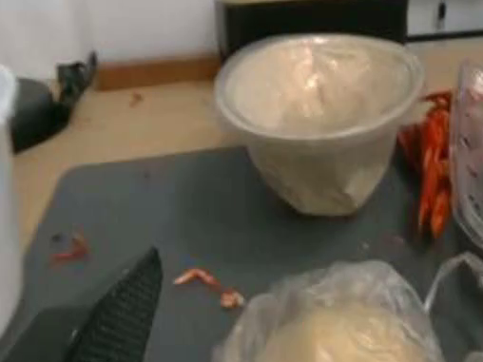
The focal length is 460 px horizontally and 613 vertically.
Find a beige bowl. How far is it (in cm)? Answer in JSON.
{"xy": [318, 115], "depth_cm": 40.0}
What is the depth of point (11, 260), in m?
0.258
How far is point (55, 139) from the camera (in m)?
0.461
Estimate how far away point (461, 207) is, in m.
0.240
